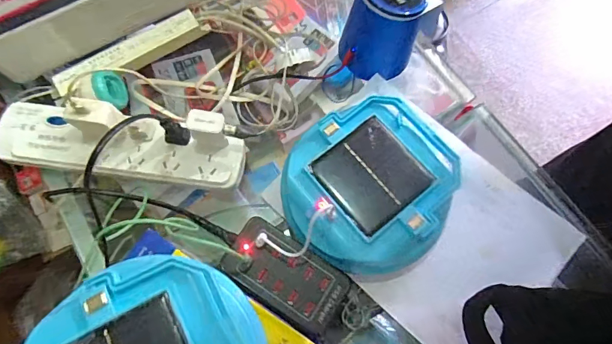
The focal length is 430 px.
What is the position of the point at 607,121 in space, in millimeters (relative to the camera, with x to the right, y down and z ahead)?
(1003, -169, 1418)

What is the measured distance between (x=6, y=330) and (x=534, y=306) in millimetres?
1138

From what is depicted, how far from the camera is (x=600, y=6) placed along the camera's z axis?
1.598 metres

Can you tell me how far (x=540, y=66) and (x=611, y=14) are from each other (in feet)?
1.278

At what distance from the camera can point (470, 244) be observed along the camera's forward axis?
482mm

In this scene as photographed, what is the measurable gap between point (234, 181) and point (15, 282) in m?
0.945

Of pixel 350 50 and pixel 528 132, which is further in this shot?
pixel 528 132

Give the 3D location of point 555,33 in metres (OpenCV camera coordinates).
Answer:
(0.921, -0.512, 1.554)

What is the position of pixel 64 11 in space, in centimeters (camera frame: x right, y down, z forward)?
(-26.1, -17.4, 45.0)

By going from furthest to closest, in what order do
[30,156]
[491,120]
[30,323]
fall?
[30,323], [491,120], [30,156]

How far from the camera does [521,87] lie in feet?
4.793

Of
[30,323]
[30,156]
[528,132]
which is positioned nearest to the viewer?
[30,156]

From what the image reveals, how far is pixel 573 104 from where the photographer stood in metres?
1.446

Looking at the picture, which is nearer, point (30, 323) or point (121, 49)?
point (121, 49)

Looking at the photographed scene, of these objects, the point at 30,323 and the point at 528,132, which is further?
the point at 528,132

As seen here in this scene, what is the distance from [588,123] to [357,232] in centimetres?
138.0

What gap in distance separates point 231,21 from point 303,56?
115 mm

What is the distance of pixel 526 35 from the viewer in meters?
1.541

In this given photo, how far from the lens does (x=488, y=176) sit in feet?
1.645

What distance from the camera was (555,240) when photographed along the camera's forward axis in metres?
0.477

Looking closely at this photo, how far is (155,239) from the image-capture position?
1.301 feet

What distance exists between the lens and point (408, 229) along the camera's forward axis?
40.5 cm

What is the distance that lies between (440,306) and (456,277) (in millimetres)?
37
